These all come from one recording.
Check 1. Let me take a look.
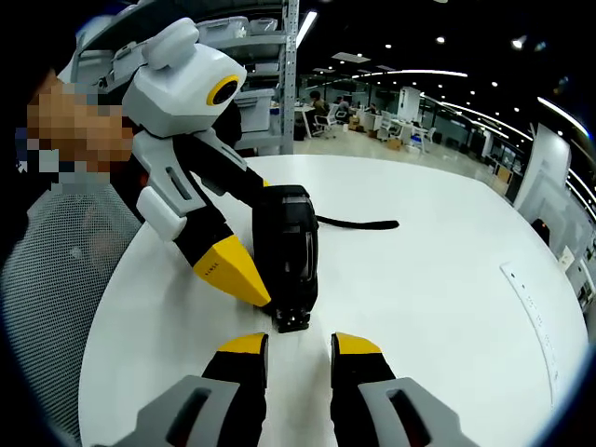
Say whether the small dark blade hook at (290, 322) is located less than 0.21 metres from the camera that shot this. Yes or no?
Yes.
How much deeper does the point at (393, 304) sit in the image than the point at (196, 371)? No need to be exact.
0.06 metres.
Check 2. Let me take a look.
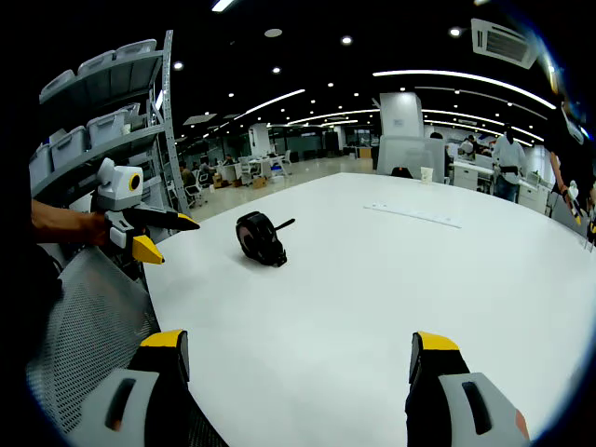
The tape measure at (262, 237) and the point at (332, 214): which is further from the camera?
The point at (332, 214).
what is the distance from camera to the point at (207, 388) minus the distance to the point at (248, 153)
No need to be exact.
-5.63 metres.
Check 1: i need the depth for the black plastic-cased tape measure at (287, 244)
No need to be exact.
0.12 metres.
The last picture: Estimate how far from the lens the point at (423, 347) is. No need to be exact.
0.07 metres.
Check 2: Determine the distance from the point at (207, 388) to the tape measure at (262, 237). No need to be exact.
0.24 metres.
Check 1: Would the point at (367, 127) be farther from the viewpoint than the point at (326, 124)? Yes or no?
Yes.
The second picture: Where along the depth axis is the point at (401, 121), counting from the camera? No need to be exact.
4.46 metres.
